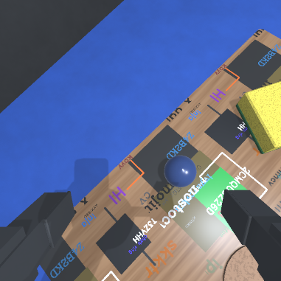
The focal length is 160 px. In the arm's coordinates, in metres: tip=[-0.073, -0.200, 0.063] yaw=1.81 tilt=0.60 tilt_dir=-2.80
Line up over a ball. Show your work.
Ball: at (180, 171)
Where the gripper would land, going straight down: (155, 202)
Error right in the picture ≈ 0.034 m
Error up in the picture ≈ 0.036 m
Picture right, in the arm's axes = (cos(yaw), sin(yaw)) = (cos(1.81), sin(1.81)) = (-0.237, 0.972)
Picture up, in the arm's axes = (-sin(yaw), cos(yaw)) = (-0.972, -0.237)
Move = error right × picture right + error up × picture up = 0.034 × (-0.237, 0.972) + 0.036 × (-0.972, -0.237) = (-0.043, 0.025) m
Target = tip + move = (-0.073, -0.200) + (-0.043, 0.025) = (-0.116, -0.175) m
Length of the move = √((-0.043)² + 0.025²) = 0.050 m
Lined up before the move (within 0.02 m)? 0.050 ≥ 0.02, so no
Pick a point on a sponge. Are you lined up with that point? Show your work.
Sponge: at (273, 117)
Where the gripper would land, going straight down: (155, 202)
Error right in the picture ≈ 0.161 m
Error up in the picture ≈ 0.107 m
Picture right, in the arm's axes = (cos(yaw), sin(yaw)) = (cos(1.81), sin(1.81)) = (-0.237, 0.972)
Picture up, in the arm's axes = (-sin(yaw), cos(yaw)) = (-0.972, -0.237)
Move = error right × picture right + error up × picture up = 0.161 × (-0.237, 0.972) + 0.107 × (-0.972, -0.237) = (-0.142, 0.131) m
Target = tip + move = (-0.073, -0.200) + (-0.142, 0.131) = (-0.215, -0.069) m
Length of the move = √((-0.142)² + 0.131²) = 0.193 m
Lined up (within 0.02 m)? 0.193 ≥ 0.02, so no
